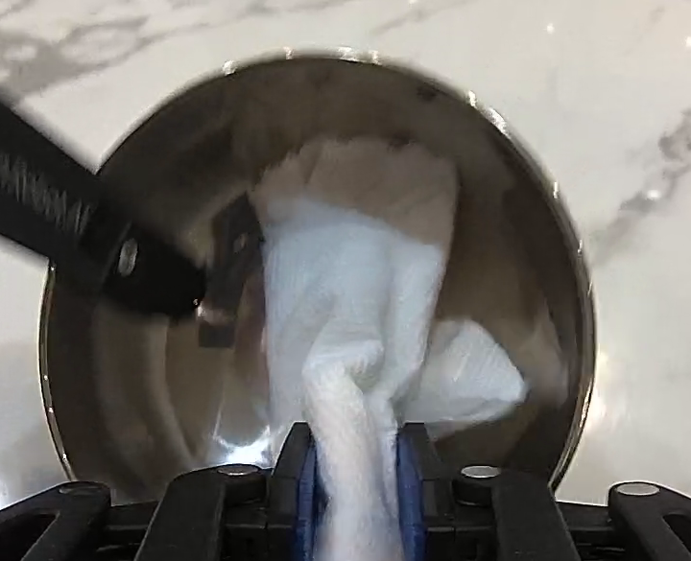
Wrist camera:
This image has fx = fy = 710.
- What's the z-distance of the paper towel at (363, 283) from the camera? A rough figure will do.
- ~0.15 m
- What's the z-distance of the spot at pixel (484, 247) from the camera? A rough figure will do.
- ~0.15 m
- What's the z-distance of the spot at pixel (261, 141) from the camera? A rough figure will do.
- ~0.16 m
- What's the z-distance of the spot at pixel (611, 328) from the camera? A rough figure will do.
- ~0.24 m
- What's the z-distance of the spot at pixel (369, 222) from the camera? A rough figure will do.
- ~0.15 m
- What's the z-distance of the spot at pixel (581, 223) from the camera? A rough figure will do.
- ~0.27 m
